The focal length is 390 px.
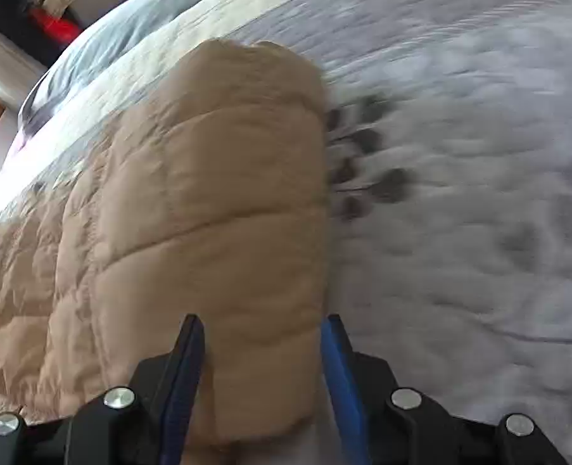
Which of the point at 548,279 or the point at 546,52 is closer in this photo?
the point at 548,279

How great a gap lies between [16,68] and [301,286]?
218.2 centimetres

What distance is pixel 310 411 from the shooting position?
0.163 meters

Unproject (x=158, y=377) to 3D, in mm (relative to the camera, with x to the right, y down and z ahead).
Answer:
(-31, 35, 86)

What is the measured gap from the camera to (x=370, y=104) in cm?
22.5

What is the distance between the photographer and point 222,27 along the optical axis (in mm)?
397

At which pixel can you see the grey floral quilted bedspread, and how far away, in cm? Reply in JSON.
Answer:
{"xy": [546, 196], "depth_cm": 14.7}

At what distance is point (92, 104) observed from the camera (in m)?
0.532

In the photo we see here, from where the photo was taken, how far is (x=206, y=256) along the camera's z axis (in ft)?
0.484

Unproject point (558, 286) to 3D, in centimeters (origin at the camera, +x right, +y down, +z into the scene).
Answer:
(11.2, 2.1, 13.0)

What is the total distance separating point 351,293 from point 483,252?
64 mm

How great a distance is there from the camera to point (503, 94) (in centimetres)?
17.9

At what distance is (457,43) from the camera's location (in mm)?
211

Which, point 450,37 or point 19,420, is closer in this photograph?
point 19,420

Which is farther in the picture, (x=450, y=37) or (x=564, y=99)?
(x=450, y=37)

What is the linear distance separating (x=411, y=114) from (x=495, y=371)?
0.142 m

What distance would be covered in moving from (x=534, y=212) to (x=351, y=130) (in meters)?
0.116

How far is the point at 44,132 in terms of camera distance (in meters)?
0.651
